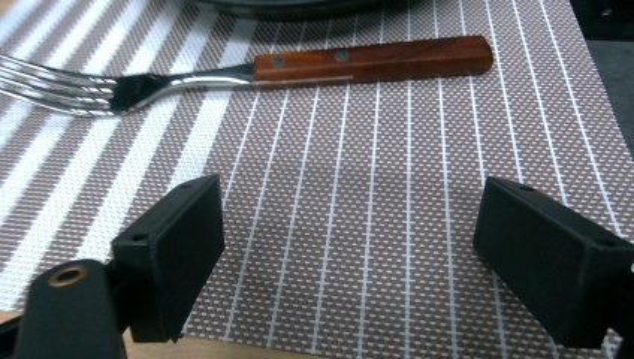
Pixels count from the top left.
Guess how far the wooden handle is from the lens. (Unit: inches)

5.2 inches

Let's figure out how wide the wooden handle is. (Unit: inches)

0.6 inches

Please estimate the real-world length of the wooden handle, taking its longest visible dimension. (Unit: inches)

3.8 inches

What's the depth to the placemat? (Unit: inches)

3.9 inches

